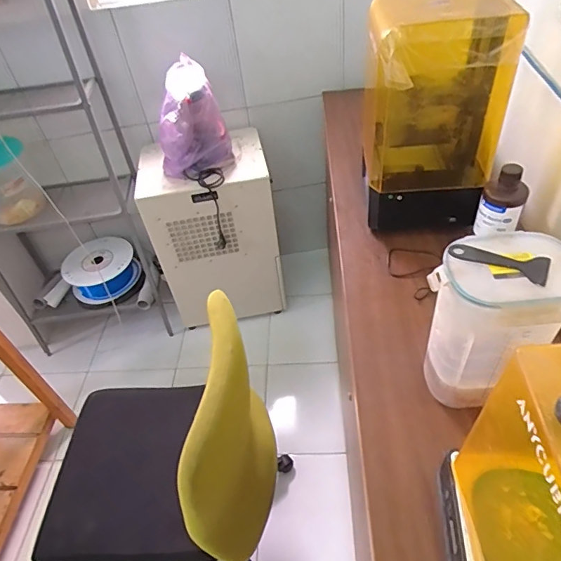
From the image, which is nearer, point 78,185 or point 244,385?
point 244,385

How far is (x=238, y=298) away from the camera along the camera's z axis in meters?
1.979

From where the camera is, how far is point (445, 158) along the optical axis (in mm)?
1063

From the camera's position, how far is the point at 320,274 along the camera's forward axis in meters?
2.334

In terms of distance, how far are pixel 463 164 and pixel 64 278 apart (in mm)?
1614

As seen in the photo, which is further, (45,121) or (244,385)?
(45,121)

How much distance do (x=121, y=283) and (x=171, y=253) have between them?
1.261ft

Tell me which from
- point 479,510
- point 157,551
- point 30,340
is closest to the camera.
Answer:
point 479,510

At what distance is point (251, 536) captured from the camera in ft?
3.336

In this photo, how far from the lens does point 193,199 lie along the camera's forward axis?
160.0cm

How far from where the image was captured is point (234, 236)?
1.727 m

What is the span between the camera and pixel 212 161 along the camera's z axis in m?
1.647

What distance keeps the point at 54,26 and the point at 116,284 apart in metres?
1.042

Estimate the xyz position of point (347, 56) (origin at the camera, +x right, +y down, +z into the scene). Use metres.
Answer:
(0.274, -0.904, 1.835)

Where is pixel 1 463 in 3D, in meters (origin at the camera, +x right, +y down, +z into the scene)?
(-1.006, 0.663, 1.579)

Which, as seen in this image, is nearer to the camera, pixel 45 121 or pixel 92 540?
pixel 92 540

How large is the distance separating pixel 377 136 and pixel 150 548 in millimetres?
1085

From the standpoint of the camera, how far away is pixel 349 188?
1.266m

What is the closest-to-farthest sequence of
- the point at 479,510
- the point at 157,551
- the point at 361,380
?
1. the point at 479,510
2. the point at 361,380
3. the point at 157,551

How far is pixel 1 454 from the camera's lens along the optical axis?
160.9 centimetres

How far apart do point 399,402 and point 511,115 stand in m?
0.934

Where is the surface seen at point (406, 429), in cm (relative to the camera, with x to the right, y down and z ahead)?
(21.0, 24.8, 71.7)

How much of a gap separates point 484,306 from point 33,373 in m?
1.498
